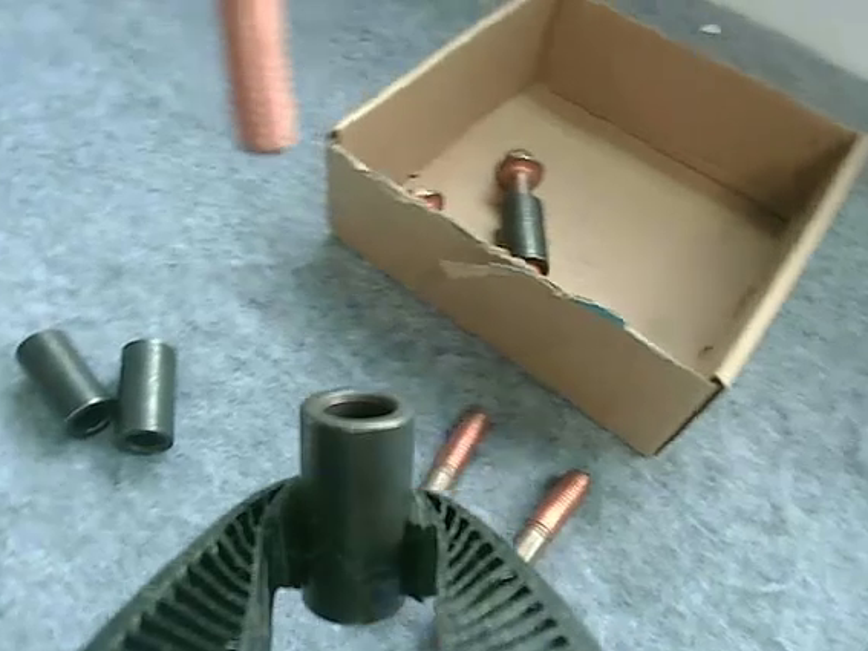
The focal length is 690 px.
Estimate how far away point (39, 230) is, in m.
0.270
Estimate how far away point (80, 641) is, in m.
0.193
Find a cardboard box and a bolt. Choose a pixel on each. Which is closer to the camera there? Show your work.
Cardboard box: pixel (692, 190), depth ≈ 32.1 cm
Bolt: pixel (570, 489), depth ≈ 22.8 cm
Comparison: 22.8 < 32.1
Closer: bolt
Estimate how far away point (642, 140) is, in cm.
33.6
